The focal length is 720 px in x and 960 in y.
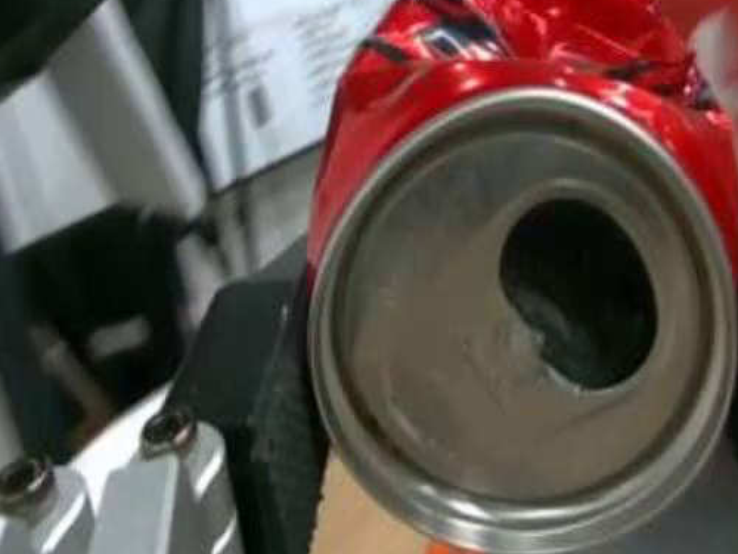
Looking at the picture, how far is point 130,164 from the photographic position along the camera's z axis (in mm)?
1280

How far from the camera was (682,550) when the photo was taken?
470 mm

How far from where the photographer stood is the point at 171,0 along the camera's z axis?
125.3 cm

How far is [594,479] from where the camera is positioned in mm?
98

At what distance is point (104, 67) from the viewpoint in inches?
44.89

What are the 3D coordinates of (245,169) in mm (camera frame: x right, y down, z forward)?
(-432, -293, 2628)

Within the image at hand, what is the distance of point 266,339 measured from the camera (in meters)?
0.097

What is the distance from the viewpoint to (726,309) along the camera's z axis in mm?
88

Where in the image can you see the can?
(521, 250)

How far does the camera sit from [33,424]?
29.78 inches
